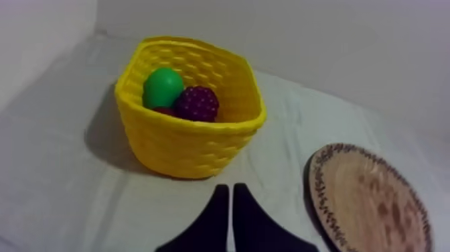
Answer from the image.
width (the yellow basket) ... 16.9 cm
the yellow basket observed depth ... 27.6 cm
